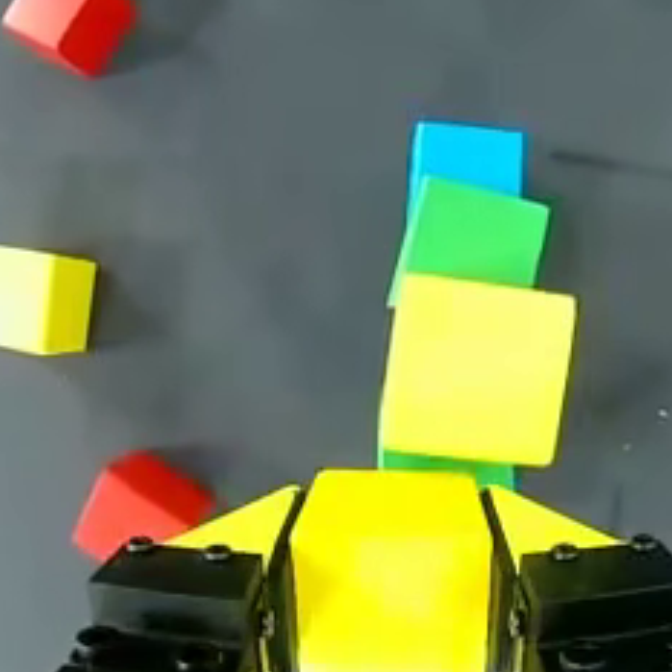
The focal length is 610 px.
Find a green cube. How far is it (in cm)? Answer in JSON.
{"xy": [468, 235], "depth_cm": 12.9}
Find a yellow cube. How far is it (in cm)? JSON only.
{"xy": [33, 307], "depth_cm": 15.3}
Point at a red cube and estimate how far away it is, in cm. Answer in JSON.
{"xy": [70, 12], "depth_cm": 15.9}
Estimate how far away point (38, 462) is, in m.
0.180
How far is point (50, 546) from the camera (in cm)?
17.9
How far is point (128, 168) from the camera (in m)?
0.187
